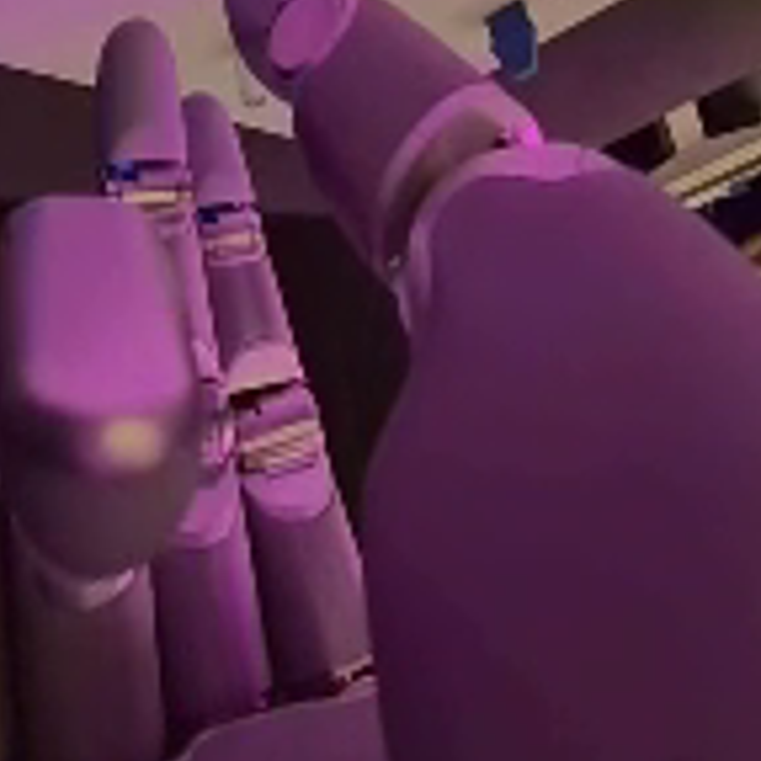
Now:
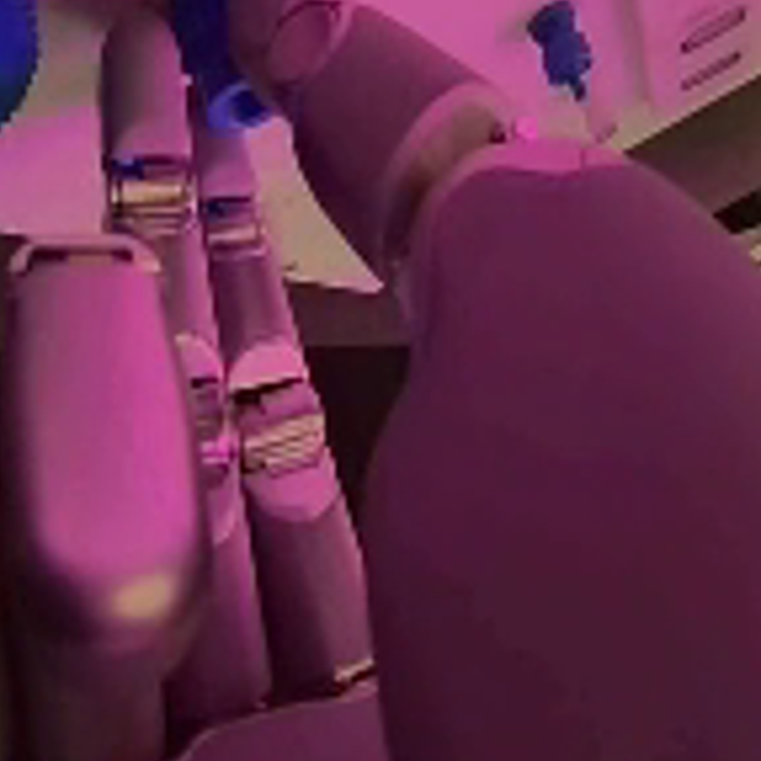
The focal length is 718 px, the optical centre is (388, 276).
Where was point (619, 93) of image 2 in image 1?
out of view
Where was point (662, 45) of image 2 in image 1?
out of view
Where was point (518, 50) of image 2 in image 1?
out of view
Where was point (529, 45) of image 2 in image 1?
out of view
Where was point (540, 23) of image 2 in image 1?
out of view
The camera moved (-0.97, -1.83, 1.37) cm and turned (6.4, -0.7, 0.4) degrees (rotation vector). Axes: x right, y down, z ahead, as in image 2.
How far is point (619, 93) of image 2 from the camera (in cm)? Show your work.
Same point in image 1: out of view, so can't triangulate
Estimated depth ≈ 24.9 cm
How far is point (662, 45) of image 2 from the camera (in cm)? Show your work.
Same point in image 1: out of view, so can't triangulate
Estimated depth ≈ 20.8 cm
